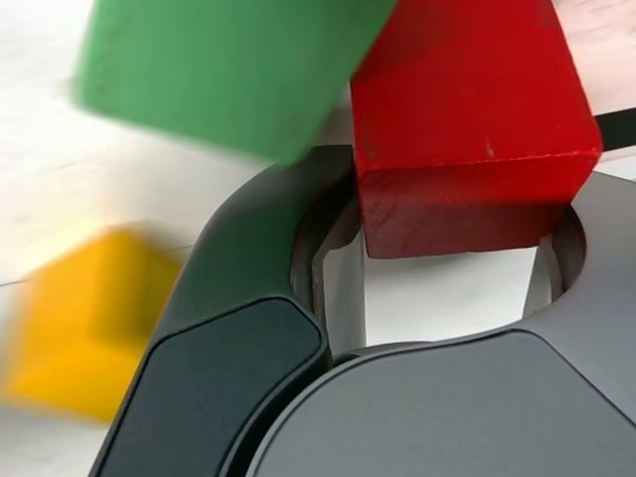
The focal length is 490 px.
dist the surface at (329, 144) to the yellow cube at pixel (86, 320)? approximately 83 mm
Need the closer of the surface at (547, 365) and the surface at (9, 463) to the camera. the surface at (547, 365)
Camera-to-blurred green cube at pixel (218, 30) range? approximately 75 mm
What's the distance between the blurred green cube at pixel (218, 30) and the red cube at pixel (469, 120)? approximately 43 mm
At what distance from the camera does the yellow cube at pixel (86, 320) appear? approximately 137 mm
